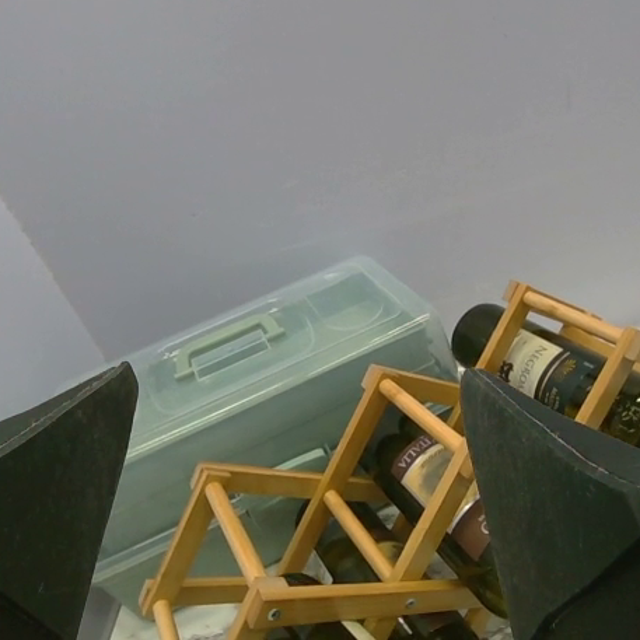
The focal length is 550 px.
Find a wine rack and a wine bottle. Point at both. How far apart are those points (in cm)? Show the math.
Wine rack: pixel (272, 604), depth ≈ 29.6 cm
Wine bottle: pixel (409, 465), depth ≈ 41.5 cm
Gap across the image ≈ 10.2 cm
Depth gap = 41.5 − 29.6 = 11.9 cm
Distance = √(gap across the image² + depth gap²) = √(10.2² + 11.9²) = 15.7 cm
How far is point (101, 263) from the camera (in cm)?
70.8
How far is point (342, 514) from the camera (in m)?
0.417
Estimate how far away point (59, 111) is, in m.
0.610
